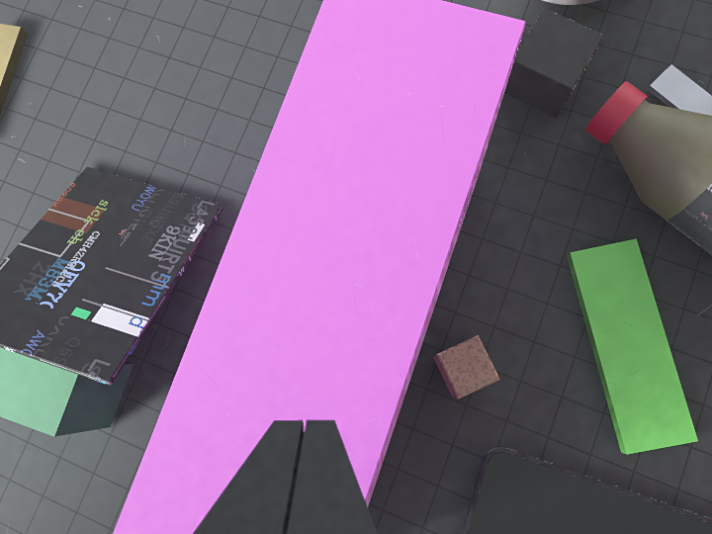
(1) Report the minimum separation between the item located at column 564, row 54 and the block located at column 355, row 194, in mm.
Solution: 48
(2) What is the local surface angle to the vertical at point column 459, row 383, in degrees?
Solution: 89
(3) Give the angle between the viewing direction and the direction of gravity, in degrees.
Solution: 12
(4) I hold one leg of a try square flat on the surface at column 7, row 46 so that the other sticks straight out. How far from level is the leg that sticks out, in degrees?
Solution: 89
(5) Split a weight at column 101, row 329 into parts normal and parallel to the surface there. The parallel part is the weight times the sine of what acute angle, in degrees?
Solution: 27
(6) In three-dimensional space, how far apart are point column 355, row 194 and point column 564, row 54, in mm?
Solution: 179
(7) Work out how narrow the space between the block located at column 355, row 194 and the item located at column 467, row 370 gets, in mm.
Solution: 8
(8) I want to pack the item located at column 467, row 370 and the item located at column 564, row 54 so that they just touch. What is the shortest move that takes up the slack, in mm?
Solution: 137
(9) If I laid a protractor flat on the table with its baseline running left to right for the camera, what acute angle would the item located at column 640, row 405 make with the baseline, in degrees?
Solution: 79
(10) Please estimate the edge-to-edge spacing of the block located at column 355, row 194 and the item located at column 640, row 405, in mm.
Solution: 59
